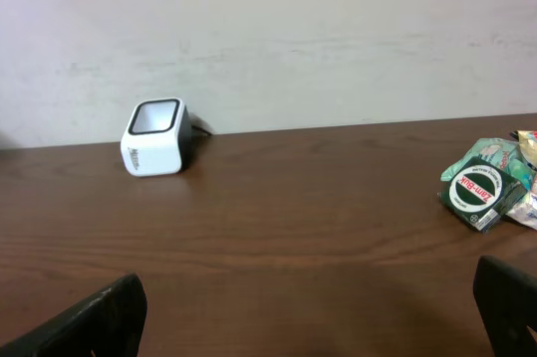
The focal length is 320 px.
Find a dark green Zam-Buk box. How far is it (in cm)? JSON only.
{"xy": [483, 192], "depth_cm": 33.6}
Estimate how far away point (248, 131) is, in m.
0.62
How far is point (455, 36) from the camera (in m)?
0.52
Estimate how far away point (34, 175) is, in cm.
54.1
